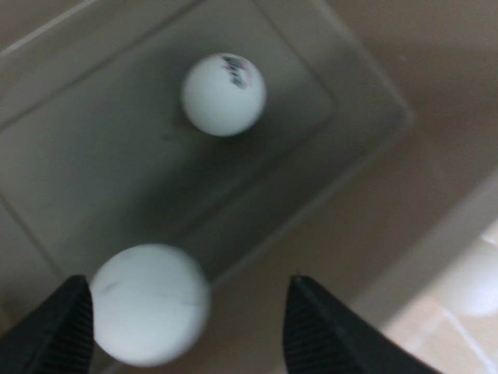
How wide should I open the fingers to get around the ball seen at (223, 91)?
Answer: 4.2 cm
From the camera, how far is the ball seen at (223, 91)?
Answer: 22.3 cm
